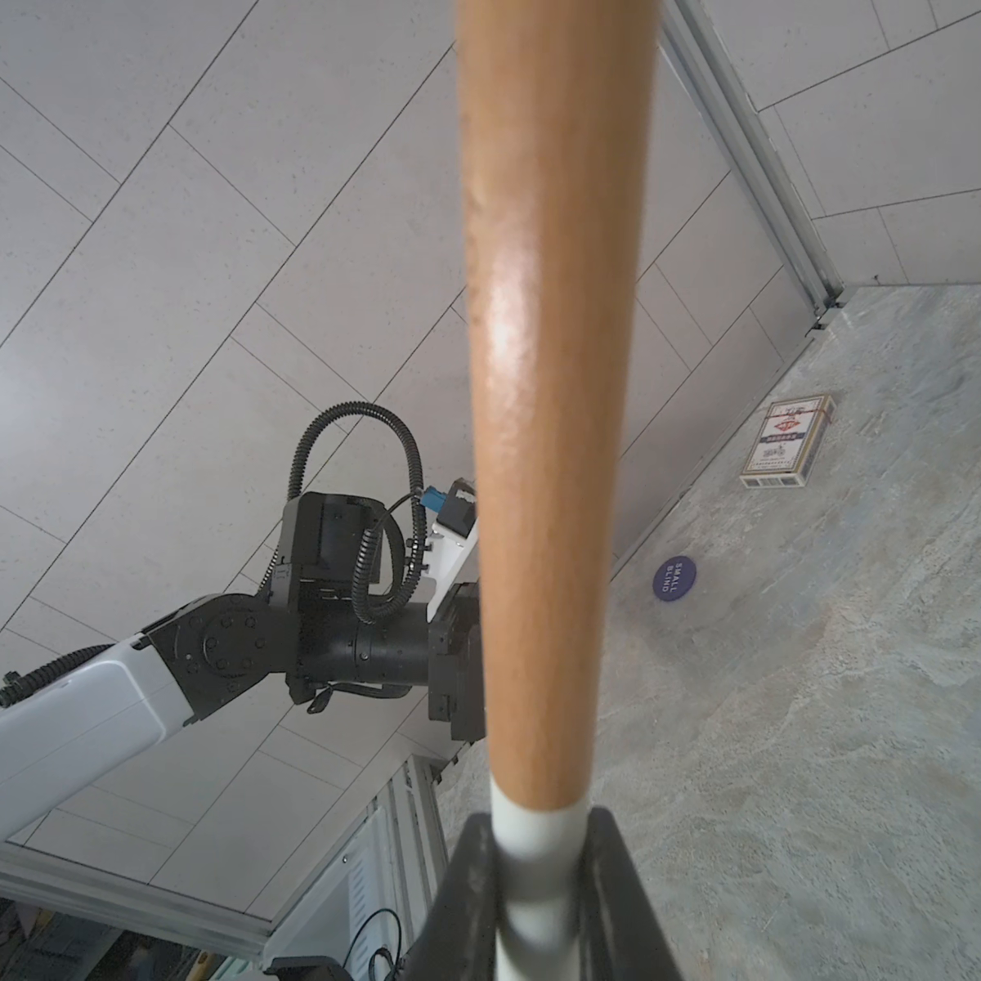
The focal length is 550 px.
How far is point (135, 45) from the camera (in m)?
0.436
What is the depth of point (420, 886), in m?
0.563
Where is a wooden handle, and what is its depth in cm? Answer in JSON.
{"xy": [556, 63], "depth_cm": 3.6}
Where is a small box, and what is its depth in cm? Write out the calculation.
Pixel: (796, 420)
Endpoints: (769, 486), (806, 397)
Apparent size = √((806 - 769)² + (486 - 397)²) = 96 px
Real size ≈ 9.5 cm
Depth = focal length × real size / apparent size = 550 × 9.5 / 96 = 54.4 cm
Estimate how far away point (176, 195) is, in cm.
47.2
